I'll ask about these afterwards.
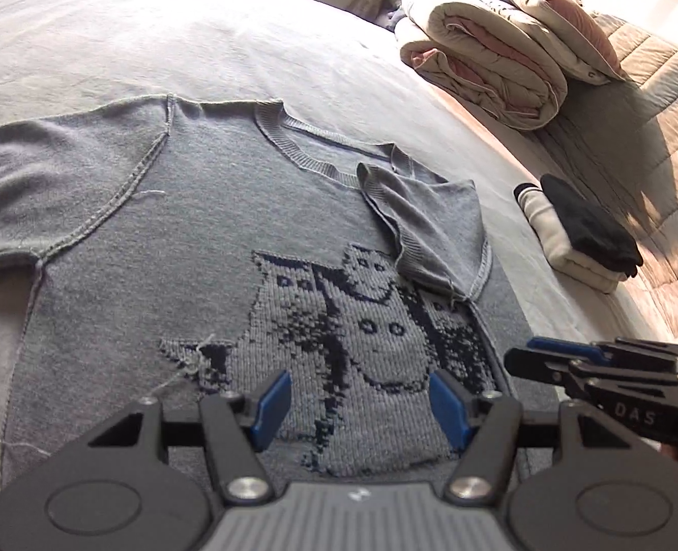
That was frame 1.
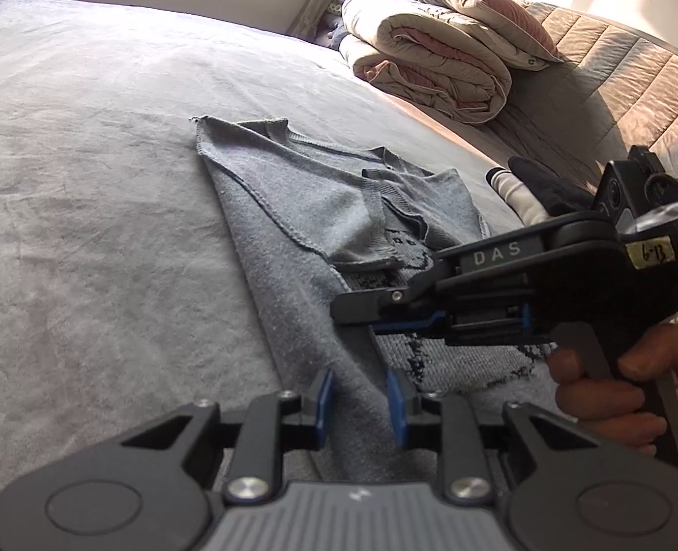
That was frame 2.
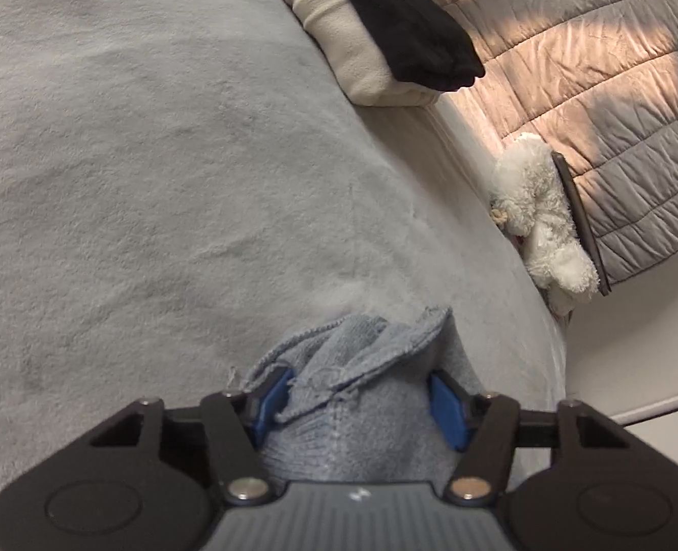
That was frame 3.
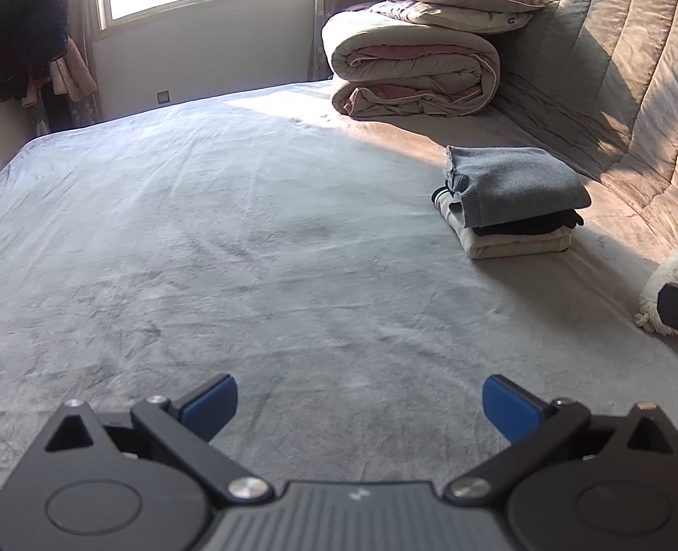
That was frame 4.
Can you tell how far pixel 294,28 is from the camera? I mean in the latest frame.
It's roughly 82.1 inches from the lens.

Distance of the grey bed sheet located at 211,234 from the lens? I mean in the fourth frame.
About 24.2 inches.

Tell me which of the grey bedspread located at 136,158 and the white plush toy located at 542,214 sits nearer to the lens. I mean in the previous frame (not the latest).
The grey bedspread is closer.

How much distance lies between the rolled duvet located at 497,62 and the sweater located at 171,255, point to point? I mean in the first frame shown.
Straight line: 40.5 inches.

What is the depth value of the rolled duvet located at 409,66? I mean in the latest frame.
Approximately 37.7 inches.

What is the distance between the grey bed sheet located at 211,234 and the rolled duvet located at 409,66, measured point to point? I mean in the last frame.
It comes to 29.7 inches.

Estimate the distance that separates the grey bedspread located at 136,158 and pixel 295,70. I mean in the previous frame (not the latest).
Straight line: 6.2 inches.

